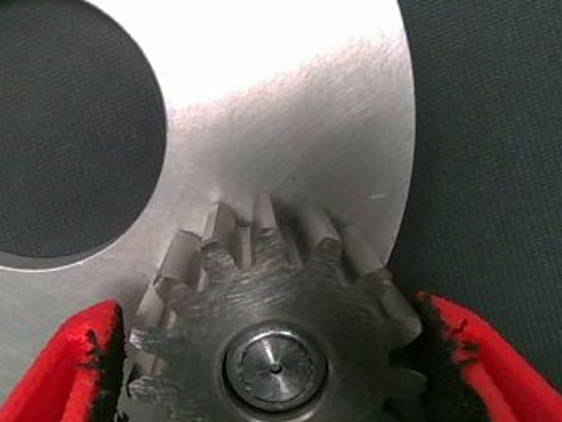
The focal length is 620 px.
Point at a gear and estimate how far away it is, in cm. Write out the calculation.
Position in the image: (277, 330)
Opposite edges: (146, 301), (386, 399)
Size in pixels = sqrt((386 - 146)^2 + (399 - 301)^2) = 259 px
True size ≈ 3.5 cm
Distance = focal length * true size / size in pixels = 620 * 3.5 / 259 = 8.4 cm
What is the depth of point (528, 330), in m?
0.119
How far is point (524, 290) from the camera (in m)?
0.118
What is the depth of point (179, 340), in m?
0.083
